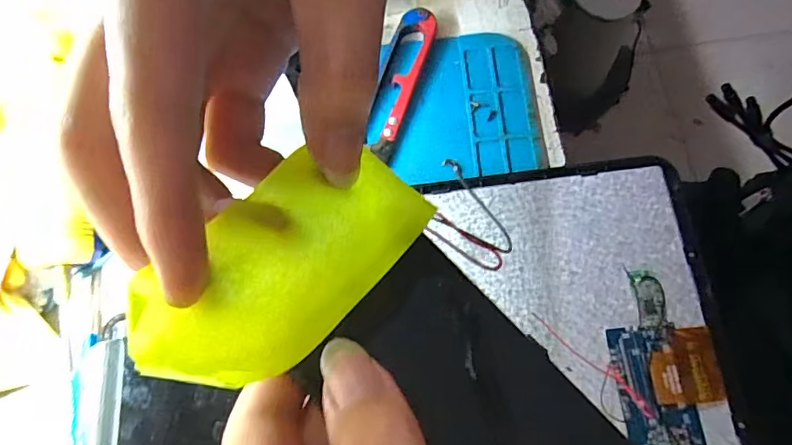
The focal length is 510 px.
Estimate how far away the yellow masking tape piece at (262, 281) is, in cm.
14.5
